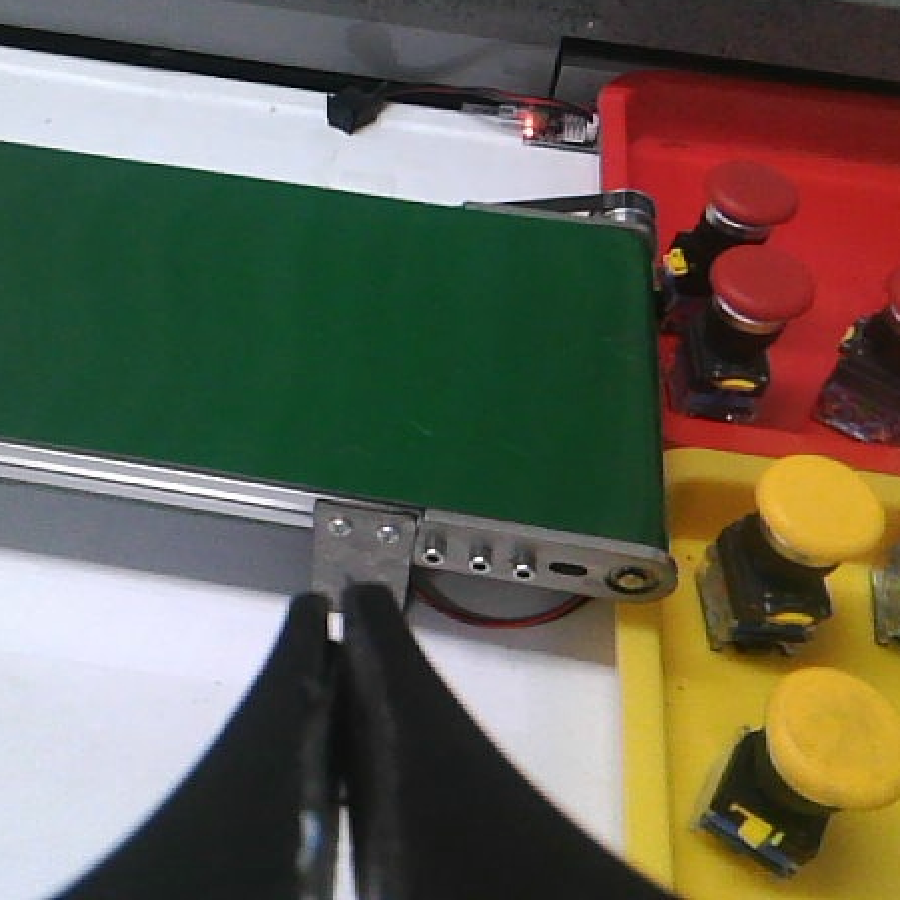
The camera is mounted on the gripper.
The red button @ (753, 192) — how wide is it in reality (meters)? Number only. 0.035
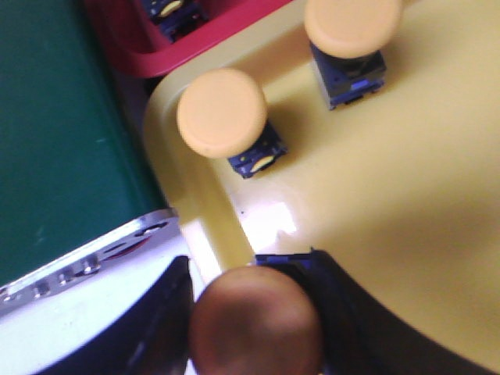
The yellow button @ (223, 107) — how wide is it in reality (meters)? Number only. 0.037
